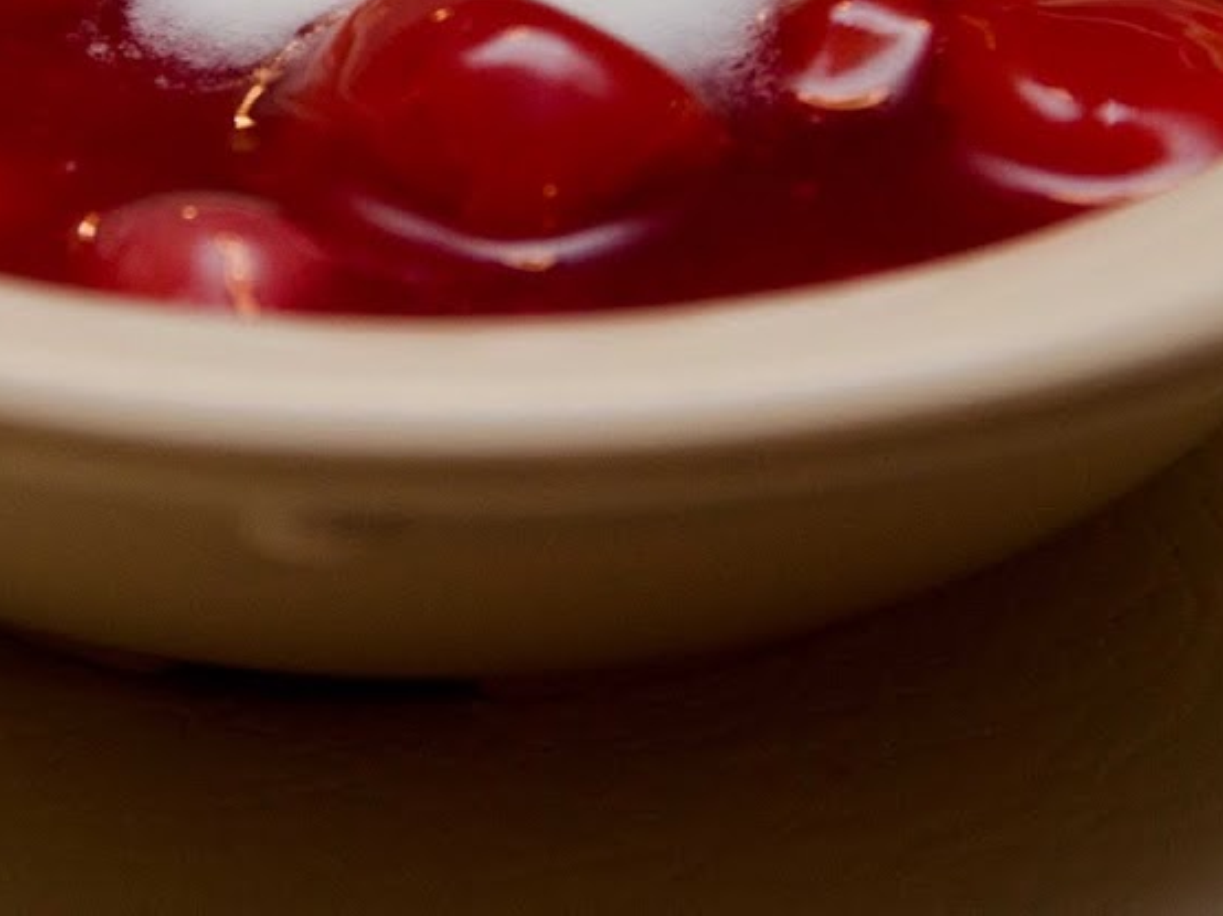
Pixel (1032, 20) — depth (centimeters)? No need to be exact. Roughly 23 cm
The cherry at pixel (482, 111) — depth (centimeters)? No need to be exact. Roughly 22 cm
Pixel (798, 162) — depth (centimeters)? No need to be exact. Roughly 23 cm
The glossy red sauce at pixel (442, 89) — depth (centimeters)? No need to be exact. Roughly 22 cm
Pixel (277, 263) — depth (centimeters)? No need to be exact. Roughly 22 cm
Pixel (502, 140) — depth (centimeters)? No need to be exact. Roughly 22 cm
